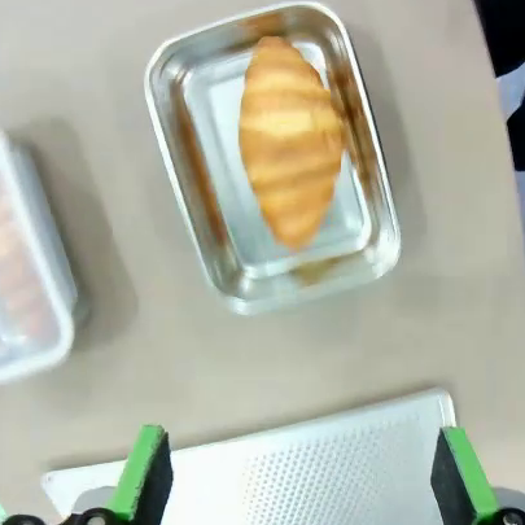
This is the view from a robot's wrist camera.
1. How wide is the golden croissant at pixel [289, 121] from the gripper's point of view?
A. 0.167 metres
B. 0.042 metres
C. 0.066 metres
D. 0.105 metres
C
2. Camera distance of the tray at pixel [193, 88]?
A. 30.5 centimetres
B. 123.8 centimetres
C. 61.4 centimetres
A
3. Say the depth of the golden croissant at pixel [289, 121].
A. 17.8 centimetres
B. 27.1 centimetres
B
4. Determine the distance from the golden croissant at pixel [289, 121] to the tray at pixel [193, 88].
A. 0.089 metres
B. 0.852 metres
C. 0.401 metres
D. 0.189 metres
A
